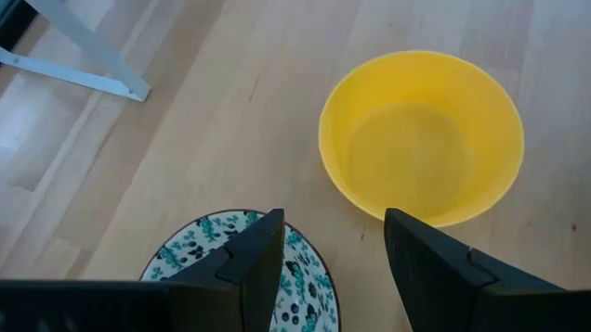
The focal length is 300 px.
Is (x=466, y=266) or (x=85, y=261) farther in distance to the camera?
(x=85, y=261)

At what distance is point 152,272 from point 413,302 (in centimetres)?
14.2

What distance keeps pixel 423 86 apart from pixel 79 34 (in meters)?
0.255

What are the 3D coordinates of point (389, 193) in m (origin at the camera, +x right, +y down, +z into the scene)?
(0.068, 0.020, 0.217)

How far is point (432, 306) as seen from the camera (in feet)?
0.225

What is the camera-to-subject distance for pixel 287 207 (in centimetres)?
22.7

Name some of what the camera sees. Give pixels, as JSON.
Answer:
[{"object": "white-and-green patterned bowl", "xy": [303, 285]}]

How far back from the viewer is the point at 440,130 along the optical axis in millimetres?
227

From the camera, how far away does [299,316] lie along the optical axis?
0.195 m

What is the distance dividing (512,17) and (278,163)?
9.58 inches

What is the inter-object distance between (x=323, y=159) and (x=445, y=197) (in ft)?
0.306

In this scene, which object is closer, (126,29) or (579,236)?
(579,236)

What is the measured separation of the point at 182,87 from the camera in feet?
0.927

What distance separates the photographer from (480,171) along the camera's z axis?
20.1cm

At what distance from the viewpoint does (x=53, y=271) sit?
232 millimetres

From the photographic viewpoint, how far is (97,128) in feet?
0.912

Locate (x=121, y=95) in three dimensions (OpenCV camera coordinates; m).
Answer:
(-0.167, -0.068, 0.288)
